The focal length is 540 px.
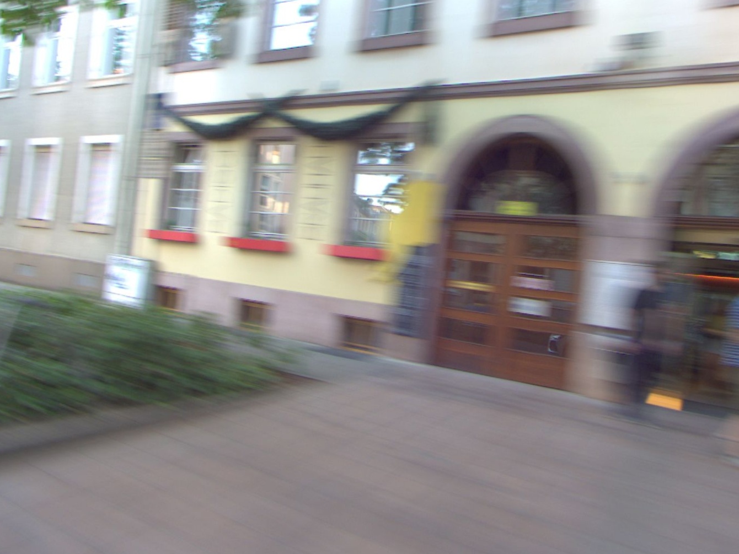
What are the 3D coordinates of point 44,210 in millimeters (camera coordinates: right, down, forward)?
(-8621, -1700, 15004)

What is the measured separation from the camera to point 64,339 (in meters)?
5.38

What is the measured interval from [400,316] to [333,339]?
4.67 ft

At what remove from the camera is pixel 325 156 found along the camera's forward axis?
33.0ft

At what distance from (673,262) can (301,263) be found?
674 cm

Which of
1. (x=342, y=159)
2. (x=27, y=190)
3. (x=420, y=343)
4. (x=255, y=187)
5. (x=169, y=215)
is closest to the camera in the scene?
(x=420, y=343)

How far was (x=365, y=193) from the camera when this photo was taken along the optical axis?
10.2 metres

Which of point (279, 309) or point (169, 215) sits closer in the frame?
point (279, 309)

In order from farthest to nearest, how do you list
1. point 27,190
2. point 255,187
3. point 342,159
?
point 27,190
point 255,187
point 342,159

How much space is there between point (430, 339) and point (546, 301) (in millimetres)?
1989

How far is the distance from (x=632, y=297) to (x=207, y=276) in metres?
8.28

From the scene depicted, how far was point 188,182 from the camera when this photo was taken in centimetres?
1216

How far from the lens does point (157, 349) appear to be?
557 centimetres

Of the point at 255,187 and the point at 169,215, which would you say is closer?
the point at 255,187

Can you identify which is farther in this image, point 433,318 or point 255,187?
point 255,187

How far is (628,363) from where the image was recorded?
239 inches

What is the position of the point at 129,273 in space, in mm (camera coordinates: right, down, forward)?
(-5203, -54, 12120)

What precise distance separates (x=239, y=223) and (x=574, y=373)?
6.89 m

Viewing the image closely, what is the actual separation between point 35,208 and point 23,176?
2.99ft

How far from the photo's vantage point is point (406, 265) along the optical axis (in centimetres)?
891

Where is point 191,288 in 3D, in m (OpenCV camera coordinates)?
(-3.71, 0.22, 11.56)

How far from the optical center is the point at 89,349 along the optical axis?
5.20 m

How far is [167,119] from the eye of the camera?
6.64 metres
